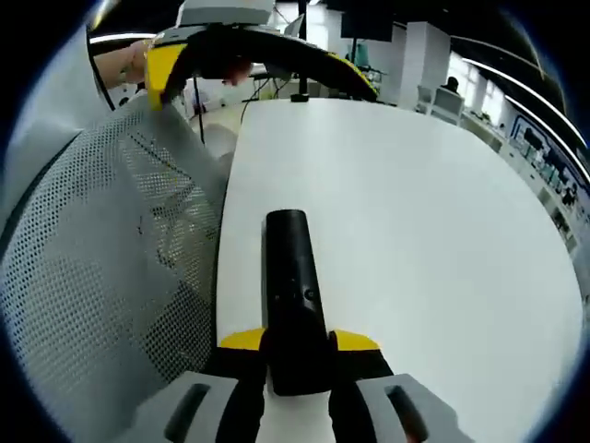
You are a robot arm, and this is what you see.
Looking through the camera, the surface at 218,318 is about 13cm away.
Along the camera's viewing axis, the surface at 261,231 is 19cm out.
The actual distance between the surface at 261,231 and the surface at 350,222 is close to 9cm.
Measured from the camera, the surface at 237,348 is 8cm away.
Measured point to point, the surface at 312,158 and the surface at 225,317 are 24cm apart.
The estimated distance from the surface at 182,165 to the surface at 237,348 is 21cm.
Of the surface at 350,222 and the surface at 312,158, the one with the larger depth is the surface at 312,158.
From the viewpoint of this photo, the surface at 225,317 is 14cm away.
